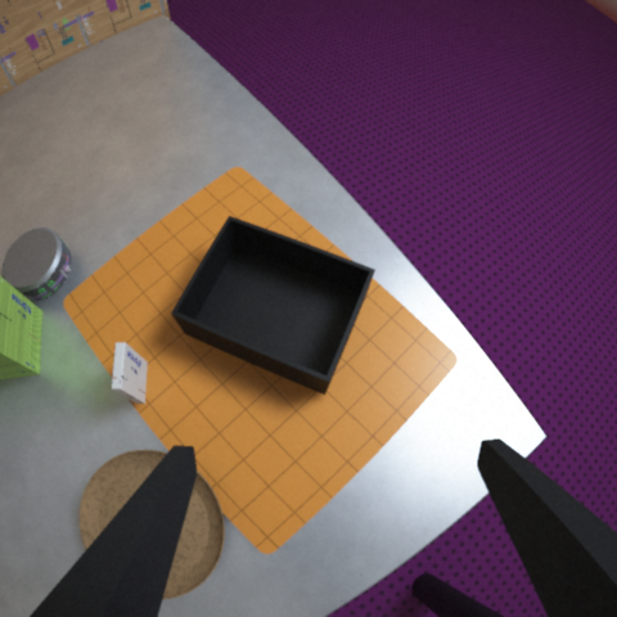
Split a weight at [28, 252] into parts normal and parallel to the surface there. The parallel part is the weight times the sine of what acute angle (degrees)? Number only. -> 0
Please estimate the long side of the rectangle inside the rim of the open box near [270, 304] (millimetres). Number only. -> 144
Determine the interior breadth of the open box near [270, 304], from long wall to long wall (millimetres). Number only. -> 106
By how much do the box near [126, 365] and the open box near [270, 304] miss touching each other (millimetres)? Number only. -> 48
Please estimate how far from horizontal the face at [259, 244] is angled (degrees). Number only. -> 90
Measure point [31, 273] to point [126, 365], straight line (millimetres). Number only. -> 182
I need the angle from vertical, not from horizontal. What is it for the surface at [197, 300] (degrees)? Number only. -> 1
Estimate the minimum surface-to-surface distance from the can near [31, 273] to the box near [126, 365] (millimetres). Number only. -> 140
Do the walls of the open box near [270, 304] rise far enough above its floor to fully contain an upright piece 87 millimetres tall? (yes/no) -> No
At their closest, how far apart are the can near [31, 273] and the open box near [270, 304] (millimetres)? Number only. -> 165
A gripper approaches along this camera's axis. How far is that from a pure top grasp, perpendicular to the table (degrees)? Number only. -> 23
